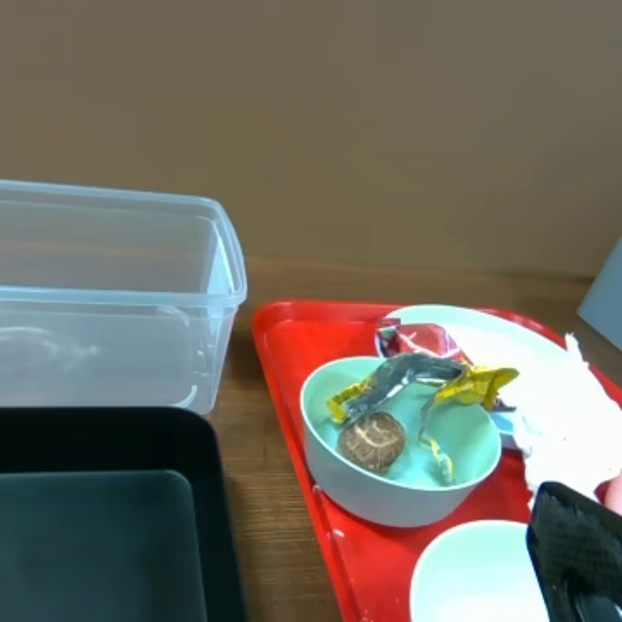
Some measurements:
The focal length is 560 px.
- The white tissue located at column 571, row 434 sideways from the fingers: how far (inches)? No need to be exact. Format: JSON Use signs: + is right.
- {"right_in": 7}
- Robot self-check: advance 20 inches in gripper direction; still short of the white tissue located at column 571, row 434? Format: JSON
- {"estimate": false}
